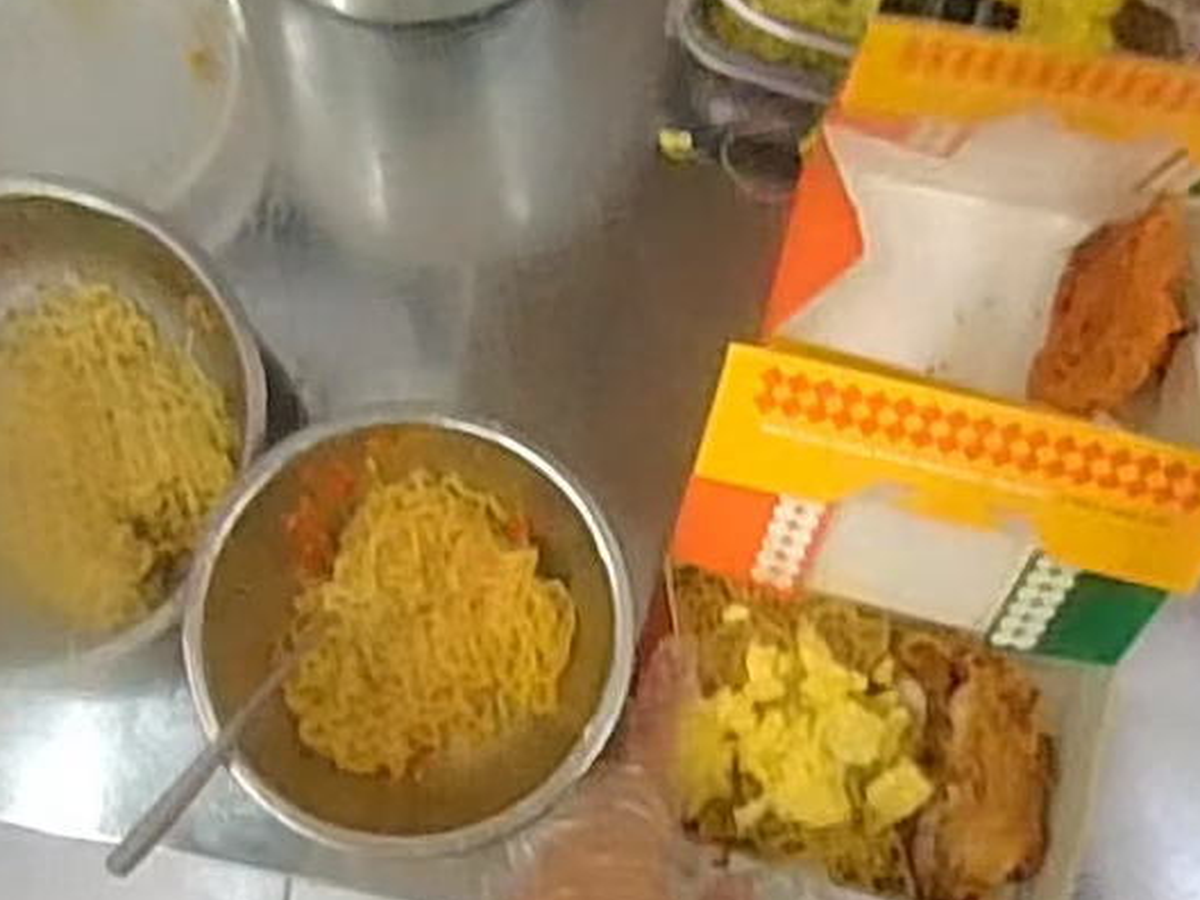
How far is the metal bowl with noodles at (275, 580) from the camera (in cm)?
58.3
